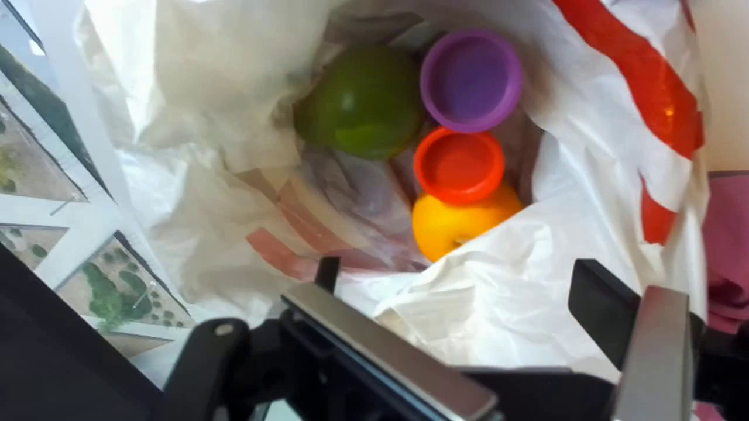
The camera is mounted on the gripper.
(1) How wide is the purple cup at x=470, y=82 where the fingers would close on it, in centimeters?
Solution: About 5.0 centimeters across.
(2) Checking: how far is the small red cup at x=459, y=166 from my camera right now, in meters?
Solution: 0.252 meters or so.
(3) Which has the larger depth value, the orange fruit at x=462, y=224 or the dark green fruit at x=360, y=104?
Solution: I think the orange fruit.
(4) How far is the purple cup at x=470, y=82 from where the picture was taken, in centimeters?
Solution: About 21.7 centimeters from the camera.
